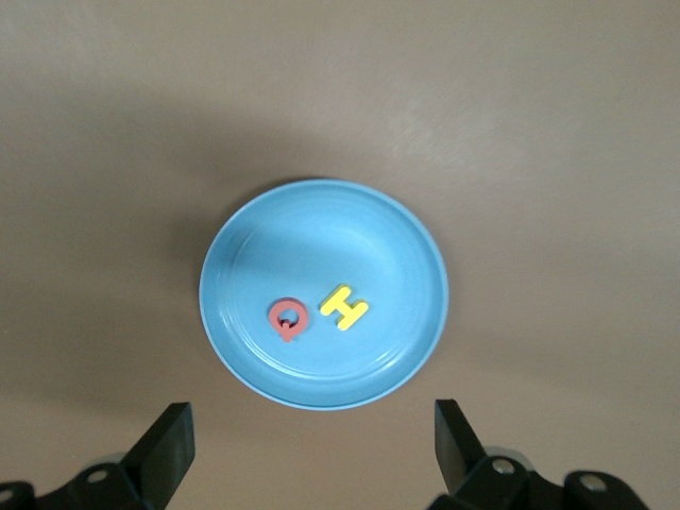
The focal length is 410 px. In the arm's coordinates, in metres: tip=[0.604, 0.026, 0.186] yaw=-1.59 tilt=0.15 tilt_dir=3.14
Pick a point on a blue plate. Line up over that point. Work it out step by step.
Blue plate: pixel (326, 254)
Where the gripper would land: (326, 271)
Error right in the picture ~ 0.001 m
Error up in the picture ~ 0.014 m
Picture right, in the arm's axes = (cos(yaw), sin(yaw)) = (cos(-1.59), sin(-1.59)) = (-0.019, -1.000)
Picture up, in the arm's axes = (-sin(yaw), cos(yaw)) = (1.000, -0.019)
Move = error right * picture right + error up * picture up = 0.001 * (-0.019, -1.000) + 0.014 * (1.000, -0.019) = (0.014, -0.001) m
Goal = tip + move = (0.604, 0.026) + (0.014, -0.001) = (0.618, 0.025) m
Distance to move = sqrt(0.014**2 + (-0.001)**2) = 0.014 m
Lined up before the move (within 0.02 m)? 0.014 < 0.02, so yes
